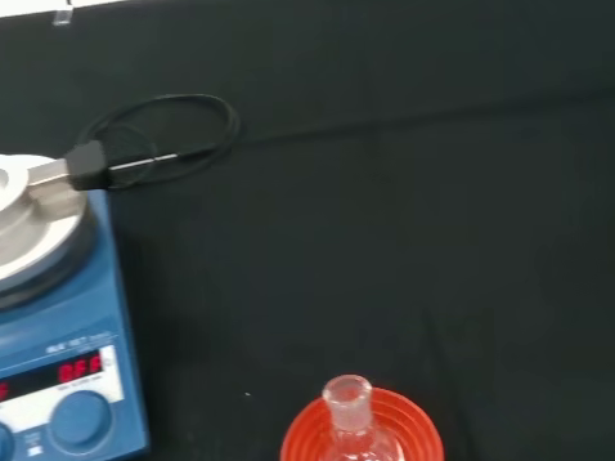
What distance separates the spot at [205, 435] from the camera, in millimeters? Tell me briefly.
Measured from the camera, the spot at [205, 435] is 541 mm away.
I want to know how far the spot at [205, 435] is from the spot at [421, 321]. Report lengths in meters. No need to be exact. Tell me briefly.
From the spot at [205, 435] to the spot at [421, 321] it is 0.18 m.
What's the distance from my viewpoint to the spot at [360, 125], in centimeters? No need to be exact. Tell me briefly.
The spot at [360, 125] lies at roughly 77 cm from the camera.
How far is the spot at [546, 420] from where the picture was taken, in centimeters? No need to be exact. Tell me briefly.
The range from the camera to the spot at [546, 420] is 53 cm.
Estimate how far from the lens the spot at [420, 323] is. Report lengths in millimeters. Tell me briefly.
The range from the camera to the spot at [420, 323] is 592 mm.
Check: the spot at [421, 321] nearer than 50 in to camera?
yes
